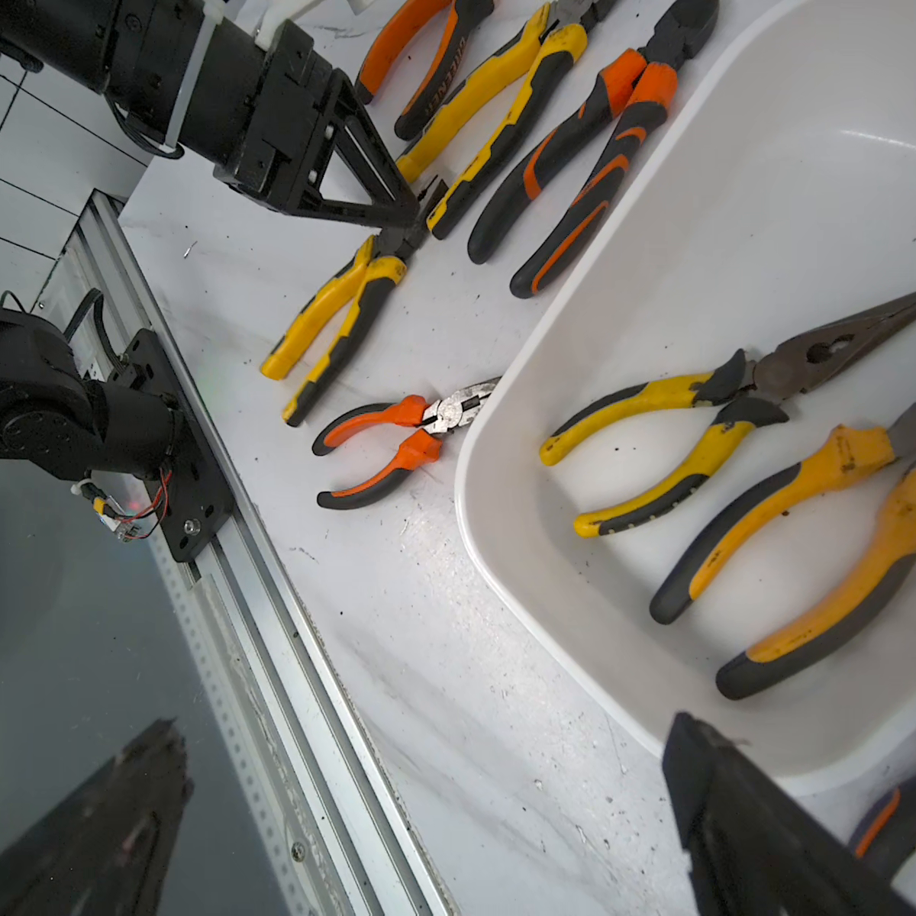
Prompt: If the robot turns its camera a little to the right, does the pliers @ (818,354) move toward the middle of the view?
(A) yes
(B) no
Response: A

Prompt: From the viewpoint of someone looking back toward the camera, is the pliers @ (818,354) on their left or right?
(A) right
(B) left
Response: B

